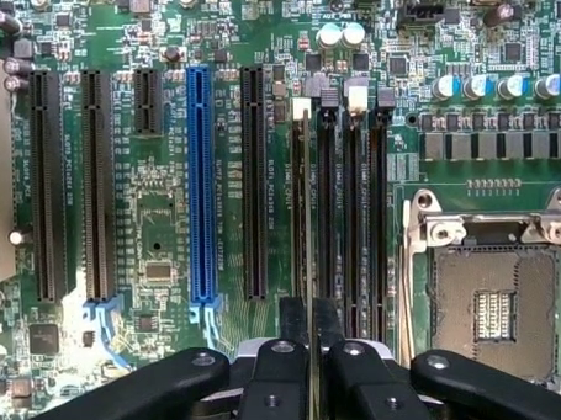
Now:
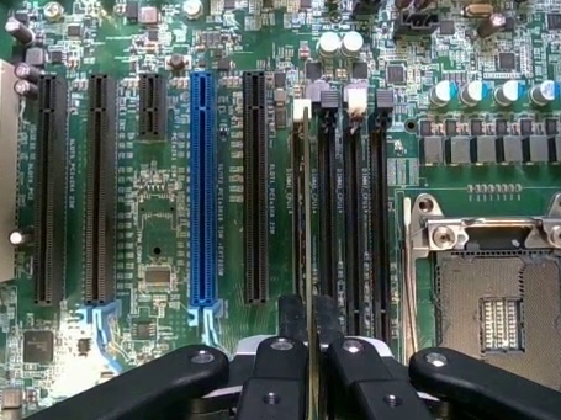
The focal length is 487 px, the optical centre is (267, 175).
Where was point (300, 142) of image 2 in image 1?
[300, 143]
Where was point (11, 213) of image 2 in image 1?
[9, 212]
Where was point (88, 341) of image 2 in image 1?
[92, 334]
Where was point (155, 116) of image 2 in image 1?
[151, 113]
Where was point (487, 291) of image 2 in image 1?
[482, 284]
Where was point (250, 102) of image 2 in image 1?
[249, 99]
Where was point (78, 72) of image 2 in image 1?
[69, 64]
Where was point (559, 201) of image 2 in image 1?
[557, 196]
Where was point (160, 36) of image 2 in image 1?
[154, 26]
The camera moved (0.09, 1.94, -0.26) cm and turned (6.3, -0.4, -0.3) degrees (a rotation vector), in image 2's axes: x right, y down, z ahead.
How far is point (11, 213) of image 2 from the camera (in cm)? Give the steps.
Same point in image 1: (9, 212)
Lens distortion: small
With the camera's turn undone = (9, 212) rotated by (-6.3, 0.4, 0.3) degrees = (9, 265)
Shift in y = 265 − 213 = 52 px
Pixels from centre = 265 − 175 = 90 px
Depth = (focal length × move down − pixels from centre × move ahead) ÷ shift = (487 × 1.94 − 90 × (-0.26)) ÷ 52 = (944.78 − (-23.4)) ÷ 52 = 968.18 ÷ 52 = 18.6 cm
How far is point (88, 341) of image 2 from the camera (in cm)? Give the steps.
Same point in image 1: (92, 334)
Lens distortion: small
With the camera's turn undone = (92, 334) rotated by (-6.3, 0.4, 0.3) degrees = (87, 394)
Shift in y = 394 − 341 = 53 px
Pixels from centre = 394 − 175 = 219 px
Depth = (focal length × move down − pixels from centre × move ahead) ÷ shift = (487 × 1.94 − 219 × (-0.26)) ÷ 53 = (944.78 − (-56.94)) ÷ 53 = 1001.72 ÷ 53 = 18.9 cm
